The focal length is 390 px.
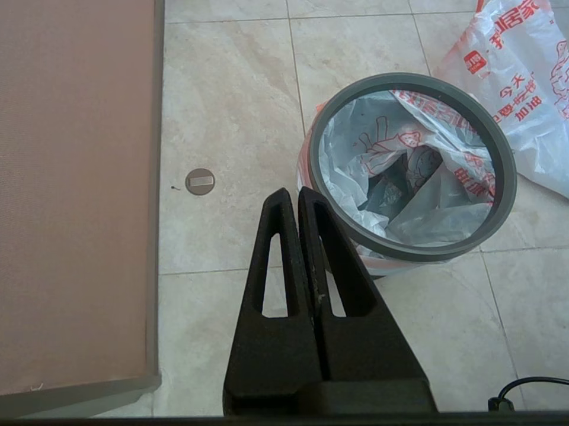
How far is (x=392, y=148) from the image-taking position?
1.899 feet

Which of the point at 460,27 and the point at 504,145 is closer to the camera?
the point at 504,145

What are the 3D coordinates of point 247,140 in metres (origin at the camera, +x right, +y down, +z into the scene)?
(-0.077, -0.147, 0.779)

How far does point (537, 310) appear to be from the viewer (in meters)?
0.712

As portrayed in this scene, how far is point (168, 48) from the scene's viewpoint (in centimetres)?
84.8

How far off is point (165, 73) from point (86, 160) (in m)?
0.472

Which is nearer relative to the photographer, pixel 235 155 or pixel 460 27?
pixel 235 155

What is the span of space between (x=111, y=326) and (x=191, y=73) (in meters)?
0.572

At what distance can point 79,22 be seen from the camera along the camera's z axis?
429 millimetres

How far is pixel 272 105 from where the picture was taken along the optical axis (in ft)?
2.668

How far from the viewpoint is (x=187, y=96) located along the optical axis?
0.801 m

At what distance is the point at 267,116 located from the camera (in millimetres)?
801

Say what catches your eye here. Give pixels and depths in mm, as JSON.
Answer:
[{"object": "small round black plastic bin", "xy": [411, 167], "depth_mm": 585}]

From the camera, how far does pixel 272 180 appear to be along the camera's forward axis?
2.484 ft

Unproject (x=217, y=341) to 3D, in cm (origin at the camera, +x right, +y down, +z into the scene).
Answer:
(-11.5, 21.8, 64.3)

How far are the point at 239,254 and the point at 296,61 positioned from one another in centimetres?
45.8

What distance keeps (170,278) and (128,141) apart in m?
0.252

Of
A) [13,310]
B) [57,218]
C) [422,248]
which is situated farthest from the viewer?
[422,248]
